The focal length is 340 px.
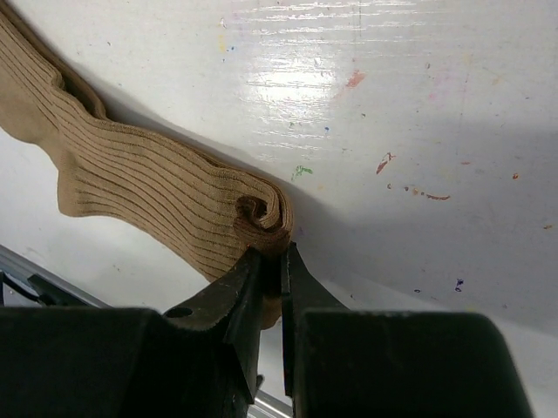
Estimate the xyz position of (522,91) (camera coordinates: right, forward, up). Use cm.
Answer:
(5.5, 7.9, 2.7)

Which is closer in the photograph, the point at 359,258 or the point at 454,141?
the point at 454,141

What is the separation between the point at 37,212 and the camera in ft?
1.02

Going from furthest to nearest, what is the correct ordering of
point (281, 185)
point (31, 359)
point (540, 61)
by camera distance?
point (281, 185) > point (540, 61) > point (31, 359)

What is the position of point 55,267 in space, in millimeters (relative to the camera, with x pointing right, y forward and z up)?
(-271, 398, -71)

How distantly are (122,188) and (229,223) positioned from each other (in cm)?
6.8

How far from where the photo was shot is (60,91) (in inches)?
6.38

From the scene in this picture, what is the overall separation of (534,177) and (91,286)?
0.40 metres

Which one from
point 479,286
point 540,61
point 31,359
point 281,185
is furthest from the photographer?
point 281,185

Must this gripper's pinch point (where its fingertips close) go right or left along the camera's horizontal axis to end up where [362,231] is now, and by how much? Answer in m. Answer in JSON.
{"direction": "right", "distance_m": 0.034}

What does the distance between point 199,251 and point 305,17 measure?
0.12 meters

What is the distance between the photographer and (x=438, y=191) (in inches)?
4.09

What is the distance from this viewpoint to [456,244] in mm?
111

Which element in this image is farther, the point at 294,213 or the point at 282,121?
the point at 294,213

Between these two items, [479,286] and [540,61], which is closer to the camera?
[540,61]

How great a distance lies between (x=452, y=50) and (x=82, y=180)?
18.9 cm

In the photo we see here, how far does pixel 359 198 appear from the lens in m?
0.12

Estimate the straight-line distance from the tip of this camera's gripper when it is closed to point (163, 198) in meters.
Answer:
0.06

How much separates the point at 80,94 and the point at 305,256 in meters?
0.13

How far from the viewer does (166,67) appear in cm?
13.1

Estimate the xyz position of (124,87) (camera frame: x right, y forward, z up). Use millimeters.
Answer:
(-72, 150, 53)

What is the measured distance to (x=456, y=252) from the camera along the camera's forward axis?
11.2 centimetres

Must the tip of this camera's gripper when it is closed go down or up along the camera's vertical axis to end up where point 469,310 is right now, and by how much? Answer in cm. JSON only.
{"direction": "down", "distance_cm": 1.9}

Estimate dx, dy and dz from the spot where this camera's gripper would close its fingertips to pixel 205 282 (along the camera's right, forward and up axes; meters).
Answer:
(-0.046, 0.069, -0.030)

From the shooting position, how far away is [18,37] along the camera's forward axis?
161 mm

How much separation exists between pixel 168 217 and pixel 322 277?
80mm

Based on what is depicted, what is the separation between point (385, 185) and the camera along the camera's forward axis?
112 mm
